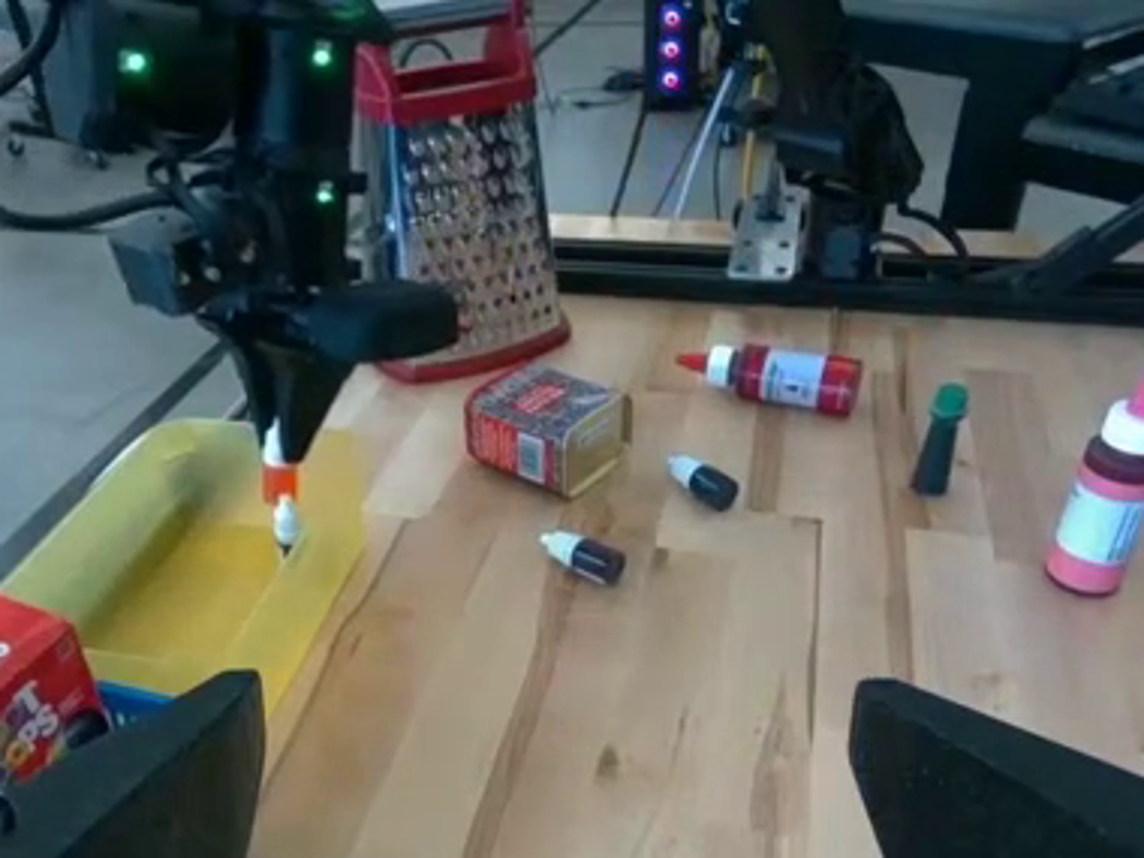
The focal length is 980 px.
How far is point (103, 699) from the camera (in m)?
0.362
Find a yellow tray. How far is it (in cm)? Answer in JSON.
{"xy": [158, 567], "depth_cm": 48.9}
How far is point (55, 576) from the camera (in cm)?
45.2
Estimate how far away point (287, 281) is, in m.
0.404
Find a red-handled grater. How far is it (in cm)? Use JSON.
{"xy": [459, 218], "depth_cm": 58.0}
